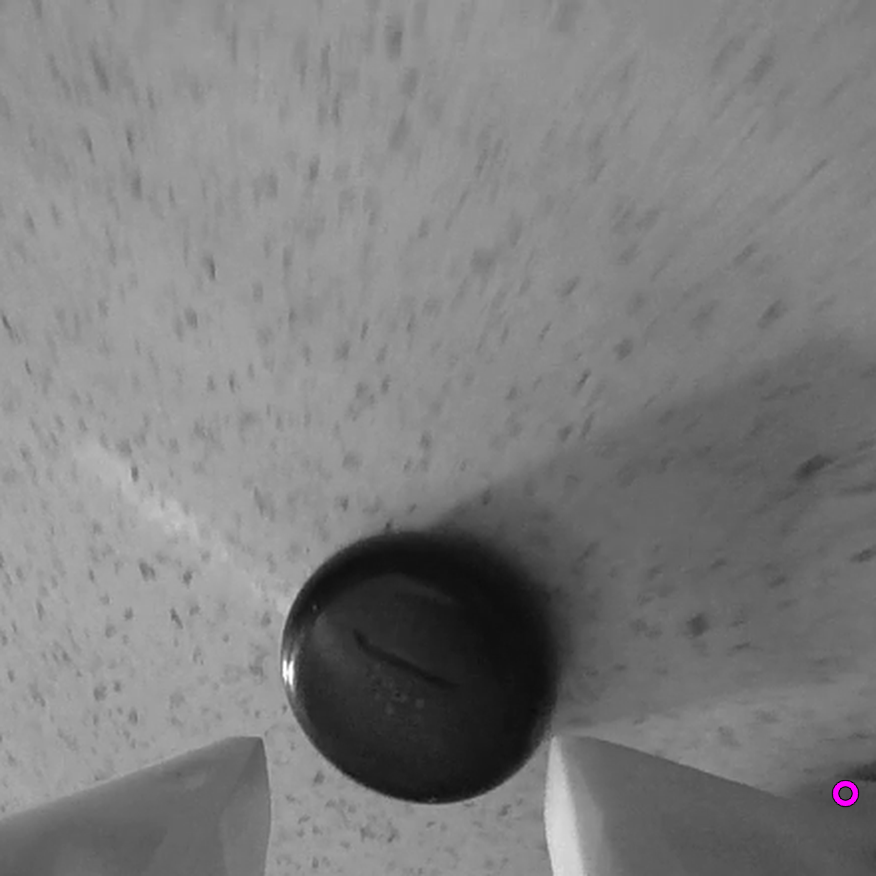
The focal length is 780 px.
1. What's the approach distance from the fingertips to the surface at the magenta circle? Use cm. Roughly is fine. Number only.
2
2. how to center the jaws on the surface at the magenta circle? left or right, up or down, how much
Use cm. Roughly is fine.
right 7; down 3
